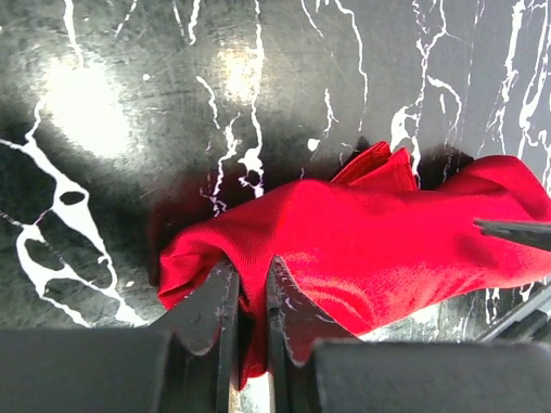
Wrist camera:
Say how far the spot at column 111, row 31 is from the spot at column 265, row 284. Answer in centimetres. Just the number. 8.6
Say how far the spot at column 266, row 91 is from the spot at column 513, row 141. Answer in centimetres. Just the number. 20.6
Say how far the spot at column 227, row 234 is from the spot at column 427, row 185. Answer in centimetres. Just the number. 14.9
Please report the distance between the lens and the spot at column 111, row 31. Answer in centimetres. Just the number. 12.1
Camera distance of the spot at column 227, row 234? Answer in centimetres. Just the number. 13.3
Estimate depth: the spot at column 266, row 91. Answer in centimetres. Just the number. 15.8
